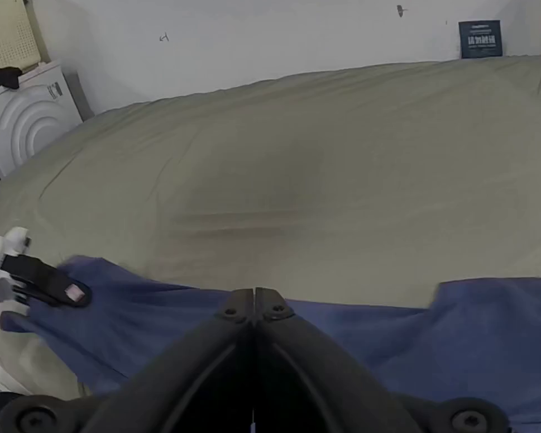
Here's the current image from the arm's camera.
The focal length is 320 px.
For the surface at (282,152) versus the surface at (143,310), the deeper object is the surface at (282,152).
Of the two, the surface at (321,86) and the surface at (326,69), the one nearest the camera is the surface at (321,86).
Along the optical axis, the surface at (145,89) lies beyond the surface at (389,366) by 43.2 inches.
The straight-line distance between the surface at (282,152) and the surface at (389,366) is 17.5 inches.
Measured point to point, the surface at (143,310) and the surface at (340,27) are 43.4 inches apart.
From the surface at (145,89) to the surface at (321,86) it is 36.2 inches.
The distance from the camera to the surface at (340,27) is 39.2 inches.
